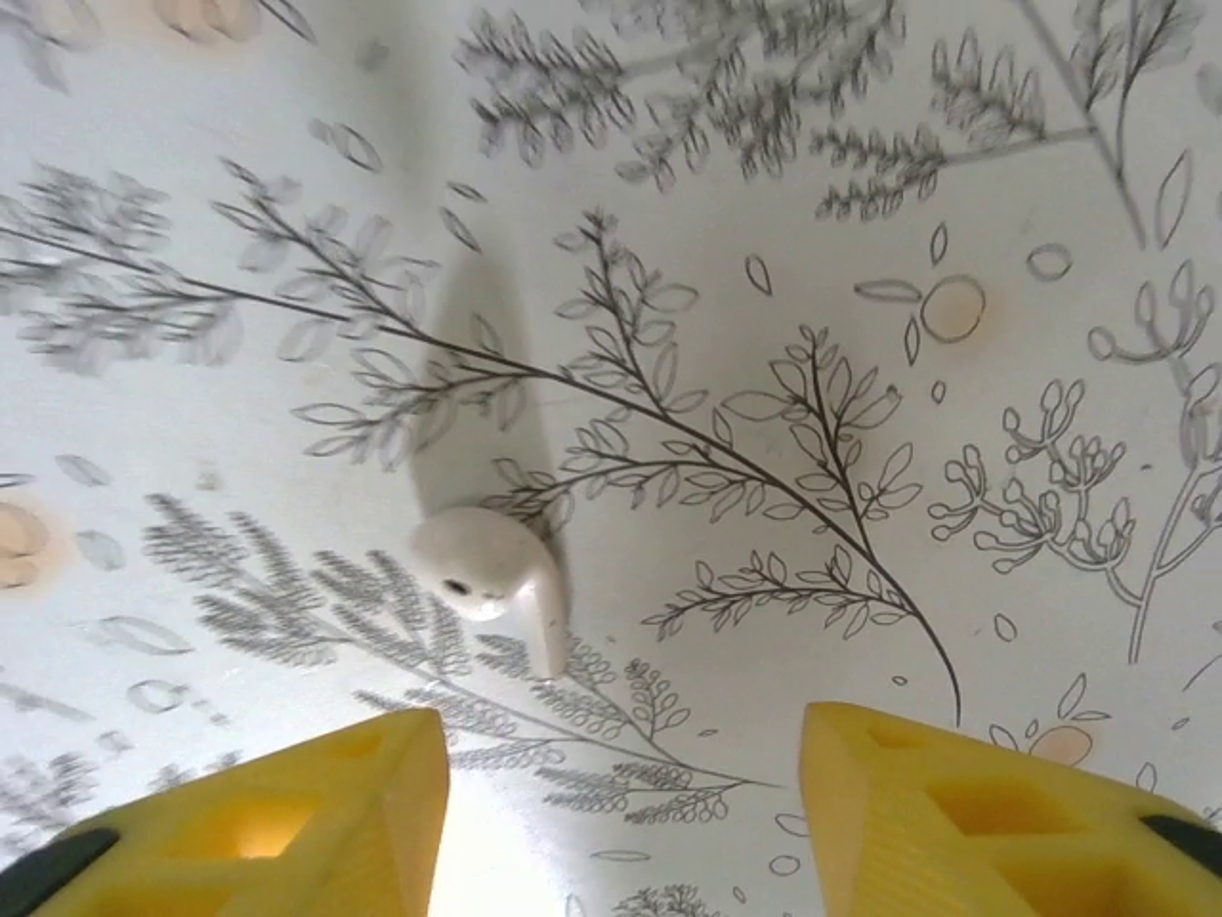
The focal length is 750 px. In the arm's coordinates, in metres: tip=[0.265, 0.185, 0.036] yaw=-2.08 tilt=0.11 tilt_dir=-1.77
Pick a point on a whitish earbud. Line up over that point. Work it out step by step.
Whitish earbud: at (478, 558)
Where the gripper would land: (605, 625)
Gap right in the picture ~ -0.018 m
Gap up in the picture ~ 0.015 m
Picture right, in the arm's axes = (cos(yaw), sin(yaw)) = (cos(-2.08), sin(-2.08)) = (-0.487, -0.873)
Picture up, in the arm's axes = (-sin(yaw), cos(yaw)) = (0.873, -0.487)
Move = gap right * picture right + gap up * picture up = -0.018 * (-0.487, -0.873) + 0.015 * (0.873, -0.487) = (0.022, 0.008) m
Goal = tip + move = (0.265, 0.185) + (0.022, 0.008) = (0.287, 0.193) m
Length of the move = sqrt(0.022**2 + 0.008**2) = 0.023 m
Lined up to begin with (within 0.02 m)? 0.023 >= 0.02, so no
